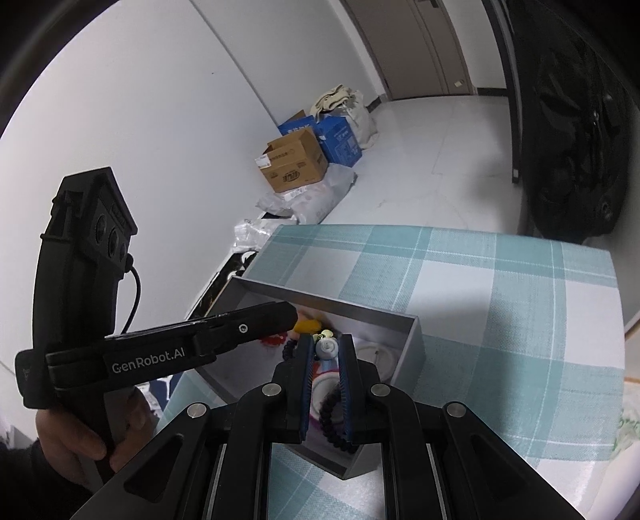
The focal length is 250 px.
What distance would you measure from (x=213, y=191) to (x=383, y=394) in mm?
1118

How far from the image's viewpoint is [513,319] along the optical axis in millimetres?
151

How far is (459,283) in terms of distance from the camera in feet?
0.634

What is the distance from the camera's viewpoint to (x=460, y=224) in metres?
0.752

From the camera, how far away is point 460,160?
95.3 cm

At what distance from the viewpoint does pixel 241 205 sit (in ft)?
3.594

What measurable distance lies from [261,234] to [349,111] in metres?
0.849

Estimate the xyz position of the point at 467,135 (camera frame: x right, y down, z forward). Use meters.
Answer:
(0.806, -0.812, 1.065)

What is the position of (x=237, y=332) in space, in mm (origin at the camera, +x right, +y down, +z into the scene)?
(-42, 26, 110)

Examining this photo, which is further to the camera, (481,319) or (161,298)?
(161,298)

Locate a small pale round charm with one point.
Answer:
(326, 347)

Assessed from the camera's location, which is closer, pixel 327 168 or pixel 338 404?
pixel 338 404

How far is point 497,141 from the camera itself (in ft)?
3.050

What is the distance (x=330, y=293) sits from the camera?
252 millimetres

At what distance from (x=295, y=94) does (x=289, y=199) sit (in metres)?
0.747

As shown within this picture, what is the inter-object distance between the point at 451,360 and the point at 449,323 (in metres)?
0.031

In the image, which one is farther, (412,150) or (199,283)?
(412,150)

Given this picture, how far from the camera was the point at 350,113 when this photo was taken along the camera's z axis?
3.803 ft
